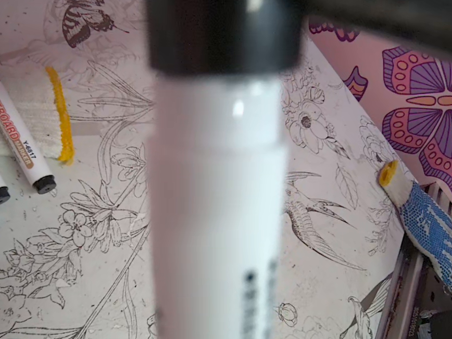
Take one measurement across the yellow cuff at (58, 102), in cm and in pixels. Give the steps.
Actual span: about 6.8 cm
Edge pixels: (54, 69), (67, 164)
Span in pixels = sqrt((67 - 54)^2 + (164 - 69)^2) = 96 px
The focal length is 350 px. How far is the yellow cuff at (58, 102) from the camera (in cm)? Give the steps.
Distance from the camera = focal length * actual span / span in pixels = 350 * 6.8 / 96 = 24.8 cm
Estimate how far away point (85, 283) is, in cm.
22.0
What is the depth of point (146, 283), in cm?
24.3
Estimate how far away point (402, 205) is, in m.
0.490
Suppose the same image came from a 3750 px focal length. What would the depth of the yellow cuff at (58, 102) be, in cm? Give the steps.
Distance from the camera = focal length * actual span / span in pixels = 3750 * 6.8 / 96 = 265.6 cm
